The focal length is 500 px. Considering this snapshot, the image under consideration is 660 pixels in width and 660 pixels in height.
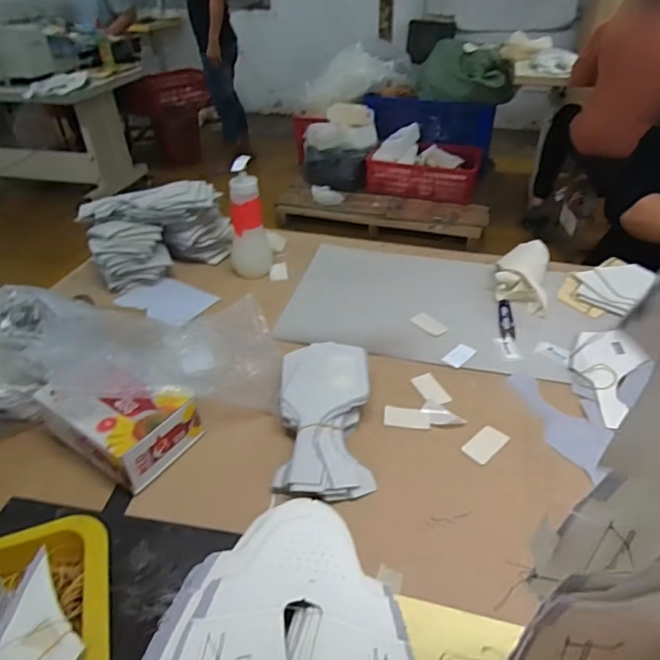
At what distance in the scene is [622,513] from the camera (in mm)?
279

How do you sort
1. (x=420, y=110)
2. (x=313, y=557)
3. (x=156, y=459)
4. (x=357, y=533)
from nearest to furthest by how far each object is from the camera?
(x=313, y=557) → (x=357, y=533) → (x=156, y=459) → (x=420, y=110)

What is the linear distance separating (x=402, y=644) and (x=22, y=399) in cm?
48.9

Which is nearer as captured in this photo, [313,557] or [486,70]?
[313,557]

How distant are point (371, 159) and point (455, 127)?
1.543 ft

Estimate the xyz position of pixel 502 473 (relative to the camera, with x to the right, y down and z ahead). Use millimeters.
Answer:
(188, 156, 545)

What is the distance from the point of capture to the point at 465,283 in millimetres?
819

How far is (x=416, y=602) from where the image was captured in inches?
17.52

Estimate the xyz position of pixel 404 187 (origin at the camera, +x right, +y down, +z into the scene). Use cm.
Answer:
(35.7, -68.5, 239.6)

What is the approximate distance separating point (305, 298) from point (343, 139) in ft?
6.03

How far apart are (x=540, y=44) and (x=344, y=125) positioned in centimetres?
95.1

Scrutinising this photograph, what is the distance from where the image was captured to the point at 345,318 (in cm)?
75.6

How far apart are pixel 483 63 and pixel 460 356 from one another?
82.92 inches

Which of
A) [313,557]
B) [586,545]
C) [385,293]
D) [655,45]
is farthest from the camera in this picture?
[655,45]

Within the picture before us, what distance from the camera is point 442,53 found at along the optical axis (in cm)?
241.0

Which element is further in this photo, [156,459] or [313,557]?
[156,459]

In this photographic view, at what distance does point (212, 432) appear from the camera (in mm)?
595

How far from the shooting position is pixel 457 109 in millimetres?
2395

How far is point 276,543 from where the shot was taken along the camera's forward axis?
0.44 metres

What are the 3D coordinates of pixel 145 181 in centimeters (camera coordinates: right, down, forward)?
(-95.2, -77.0, 259.2)

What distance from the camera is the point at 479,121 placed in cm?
242.9

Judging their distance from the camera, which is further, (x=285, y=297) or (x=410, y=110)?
(x=410, y=110)

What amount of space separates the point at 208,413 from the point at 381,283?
364 millimetres
